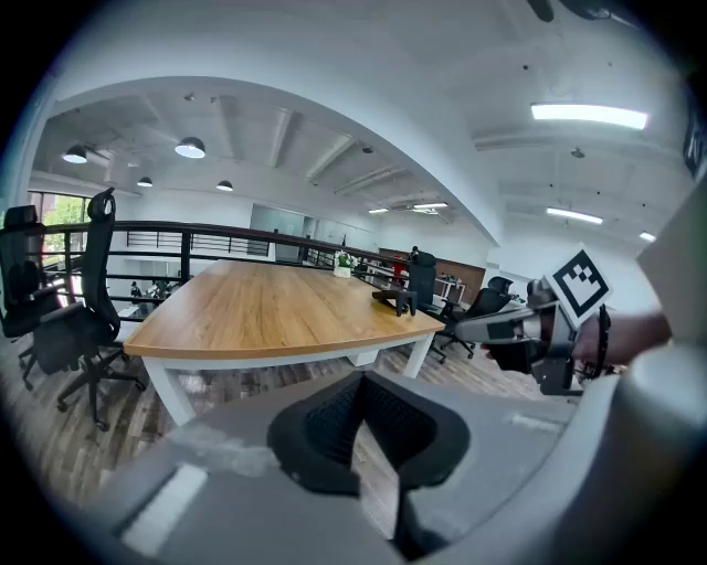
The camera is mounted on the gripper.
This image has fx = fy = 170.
Question: Work out how far the surface at column 268, row 214 is from the surface at column 286, row 158. Give it in metres.
Answer: 1.92 m

Question: The surface at column 493, row 390 vs the surface at column 268, row 214, which is nearer the lens?
Answer: The surface at column 493, row 390

Question: What's the 3D distance the surface at column 477, row 224 to the surface at column 493, row 390 (metres)?
Answer: 3.17 m

Question: how far is it the surface at column 475, row 285 to the surface at column 292, row 382
Give it in metres.
Answer: 5.58 m

Question: From the camera, how far is the surface at column 375, row 174 (metres)?
Answer: 3.99 m

Question: i need the depth for the surface at column 477, row 224
Give it in metres.
Answer: 2.99 m

